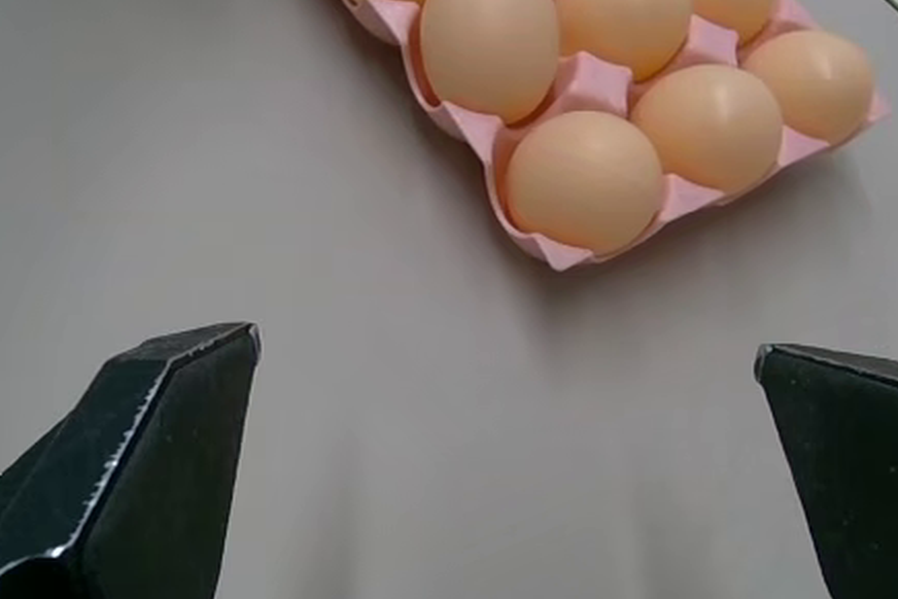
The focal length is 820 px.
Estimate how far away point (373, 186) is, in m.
0.242
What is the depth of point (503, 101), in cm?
22.2
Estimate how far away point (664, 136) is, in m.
0.225
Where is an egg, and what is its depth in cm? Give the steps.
Location: (583, 178)
Opposite edges: (514, 156), (661, 202)
Size in pixels = sqrt((661 - 514)^2 + (202 - 156)^2) = 154 px
Physical size: about 4.1 cm
Distance from the camera = focal length * physical size / size in pixels = 820 * 4.1 / 154 = 21.8 cm
